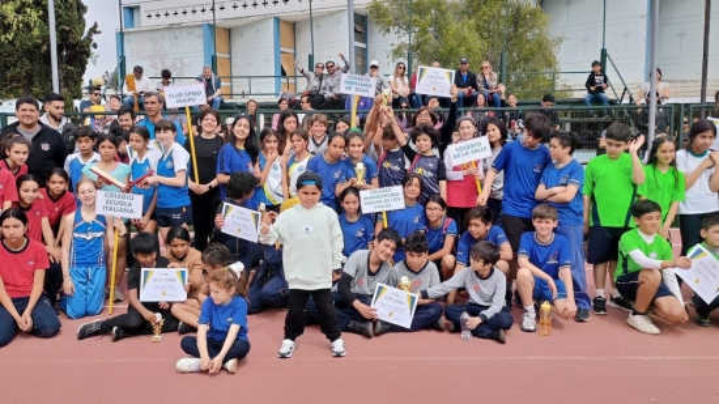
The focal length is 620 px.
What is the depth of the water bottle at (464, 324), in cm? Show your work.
Opposite edges: (464, 310), (466, 340)
Physical span ≈ 27.6 cm
Span in the image = √((466 - 464)² + (340 - 310)²) = 30 px
Distance from the camera = focal length × physical span / span in the image = 620 × 27.6 / 30 = 570.4 cm
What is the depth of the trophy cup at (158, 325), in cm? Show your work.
Opposite edges: (160, 312), (155, 342)
Physical span ≈ 27.8 cm
Span in the image = √((160 - 155)² + (342 - 312)²) = 30 px
Distance from the camera = focal length × physical span / span in the image = 620 × 27.8 / 30 = 574.5 cm
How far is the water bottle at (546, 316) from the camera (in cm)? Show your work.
Opposite edges: (546, 300), (545, 335)
Physical span ≈ 32.6 cm
Span in the image = √((546 - 545)² + (335 - 300)²) = 35 px
Distance from the camera = focal length × physical span / span in the image = 620 × 32.6 / 35 = 577.5 cm
